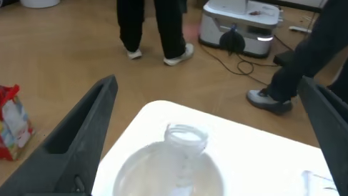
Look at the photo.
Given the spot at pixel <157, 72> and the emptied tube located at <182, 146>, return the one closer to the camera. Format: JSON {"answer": "emptied tube located at <182, 146>"}
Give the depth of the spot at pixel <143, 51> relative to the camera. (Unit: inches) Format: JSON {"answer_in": 69.5}
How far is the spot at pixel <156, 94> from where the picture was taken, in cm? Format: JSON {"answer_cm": 140.4}
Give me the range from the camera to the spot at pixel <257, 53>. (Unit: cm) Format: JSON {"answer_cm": 173.3}
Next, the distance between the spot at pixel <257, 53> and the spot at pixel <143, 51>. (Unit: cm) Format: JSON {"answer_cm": 87.8}
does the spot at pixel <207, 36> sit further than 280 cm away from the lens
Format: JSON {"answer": false}
